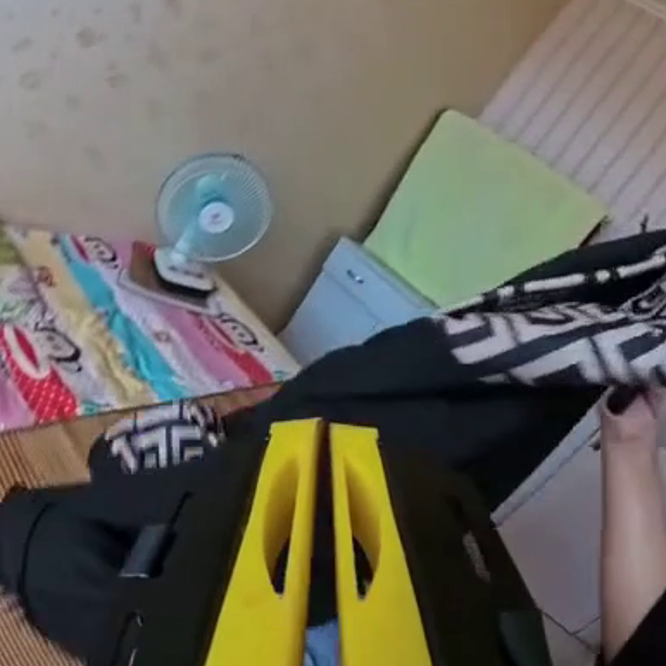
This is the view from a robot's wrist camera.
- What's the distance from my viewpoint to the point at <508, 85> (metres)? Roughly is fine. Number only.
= 2.7
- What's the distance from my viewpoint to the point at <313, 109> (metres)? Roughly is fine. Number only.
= 2.0
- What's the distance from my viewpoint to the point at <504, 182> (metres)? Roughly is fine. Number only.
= 2.4
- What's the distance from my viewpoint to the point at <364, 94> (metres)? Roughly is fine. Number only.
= 2.1
